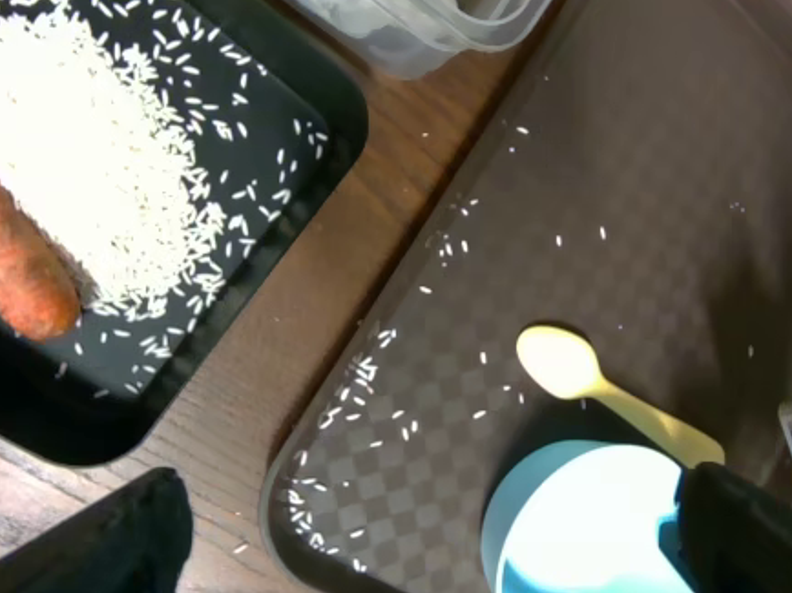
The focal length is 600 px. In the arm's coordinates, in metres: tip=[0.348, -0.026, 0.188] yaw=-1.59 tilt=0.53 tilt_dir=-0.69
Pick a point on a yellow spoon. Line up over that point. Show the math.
Yellow spoon: at (557, 353)
Where the gripper would land: (284, 339)
Offset right in the image ≈ 0.144 m
Offset up in the image ≈ -0.011 m
Image right, in the arm's axes = (cos(yaw), sin(yaw)) = (cos(-1.59), sin(-1.59)) = (-0.019, -1.000)
Image up, in the arm's axes = (-sin(yaw), cos(yaw)) = (1.000, -0.019)
Move = offset right * image right + offset up * image up = 0.144 * (-0.019, -1.000) + (-0.011) * (1.000, -0.019) = (-0.014, -0.144) m
Target = tip + move = (0.348, -0.026) + (-0.014, -0.144) = (0.334, -0.170) m
Length of the move = sqrt((-0.014)^2 + (-0.144)^2) = 0.145 m
Lined up to begin with (within 0.02 m)? 0.145 >= 0.02, so no
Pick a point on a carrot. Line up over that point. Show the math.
Carrot: at (20, 274)
Where the gripper would land: (284, 339)
Offset right in the image ≈ -0.100 m
Offset up in the image ≈ 0.031 m
Image right, in the arm's axes = (cos(yaw), sin(yaw)) = (cos(-1.59), sin(-1.59)) = (-0.019, -1.000)
Image up, in the arm's axes = (-sin(yaw), cos(yaw)) = (1.000, -0.019)
Move = offset right * image right + offset up * image up = -0.100 * (-0.019, -1.000) + 0.031 * (1.000, -0.019) = (0.033, 0.099) m
Target = tip + move = (0.348, -0.026) + (0.033, 0.099) = (0.381, 0.073) m
Length of the move = sqrt(0.033^2 + 0.099^2) = 0.104 m
Lined up to begin with (within 0.02 m)? 0.104 >= 0.02, so no
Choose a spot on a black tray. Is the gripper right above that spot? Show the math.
Black tray: at (710, 146)
Where the gripper would land: (284, 339)
Offset right in the image ≈ 0.245 m
Offset up in the image ≈ 0.107 m
Image right, in the arm's axes = (cos(yaw), sin(yaw)) = (cos(-1.59), sin(-1.59)) = (-0.019, -1.000)
Image up, in the arm's axes = (-sin(yaw), cos(yaw)) = (1.000, -0.019)
Move = offset right * image right + offset up * image up = 0.245 * (-0.019, -1.000) + 0.107 * (1.000, -0.019) = (0.102, -0.247) m
Target = tip + move = (0.348, -0.026) + (0.102, -0.247) = (0.450, -0.273) m
Length of the move = sqrt(0.102^2 + (-0.247)^2) = 0.267 m
Lined up (within 0.02 m)? 0.267 >= 0.02, so no
